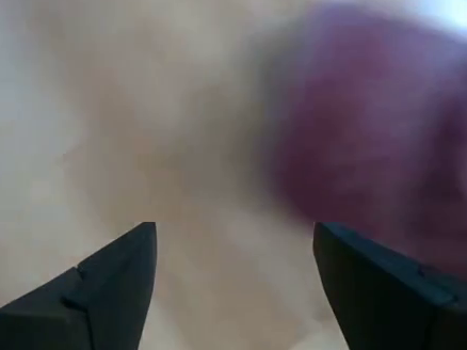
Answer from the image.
**Teleop check: in the wrist view, should I jog up or down to line up with the blurred maroon hat at (395, 143), and how far (mm)? A rough figure will do.**
Up by 12 mm.

**distance from camera to the blurred maroon hat at (395, 143) (mm)? A rough figure will do.**
Approx. 167 mm.

**Exercise: find the lateral displacement from the fingertips to the blurred maroon hat at (395, 143). (Unit: mm) A rough figure will do.**
Right by 81 mm.

